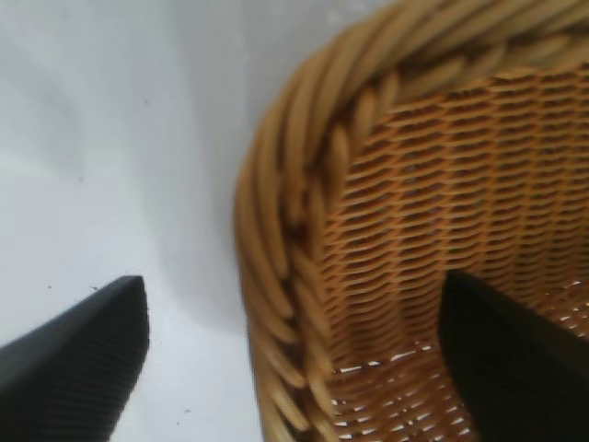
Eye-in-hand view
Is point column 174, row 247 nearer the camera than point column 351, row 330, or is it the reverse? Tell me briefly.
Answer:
Point column 174, row 247, by the look of it.
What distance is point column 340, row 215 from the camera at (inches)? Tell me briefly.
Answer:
7.4in or so.
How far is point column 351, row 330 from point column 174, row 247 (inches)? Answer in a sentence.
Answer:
That's roughly 3.5in.
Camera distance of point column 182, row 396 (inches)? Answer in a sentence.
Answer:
It's about 8.4in away.
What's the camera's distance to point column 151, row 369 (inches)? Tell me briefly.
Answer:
Somewhere near 7.8in.
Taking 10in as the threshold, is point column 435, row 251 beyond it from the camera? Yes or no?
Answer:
no
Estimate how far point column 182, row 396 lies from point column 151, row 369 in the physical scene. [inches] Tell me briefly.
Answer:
About 0.9in apart.
